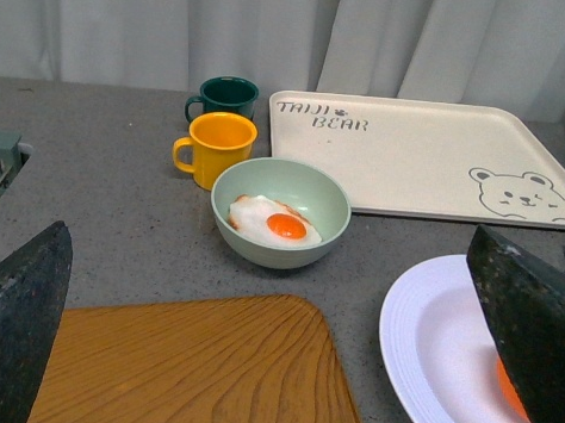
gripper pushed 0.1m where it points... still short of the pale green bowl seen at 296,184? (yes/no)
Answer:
Yes
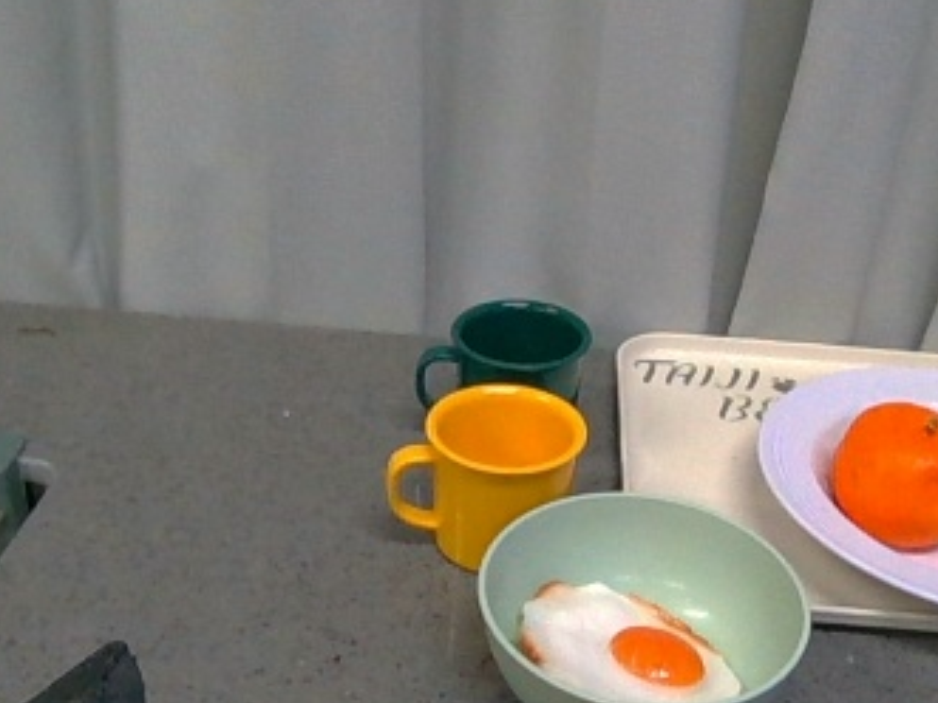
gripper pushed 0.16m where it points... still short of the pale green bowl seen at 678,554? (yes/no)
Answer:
Yes
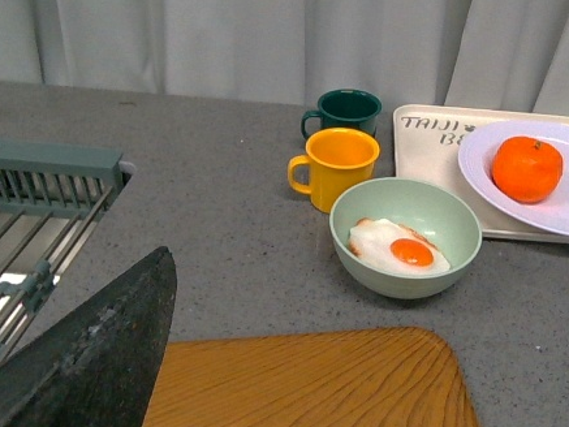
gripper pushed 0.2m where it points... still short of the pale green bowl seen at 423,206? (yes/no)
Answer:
Yes
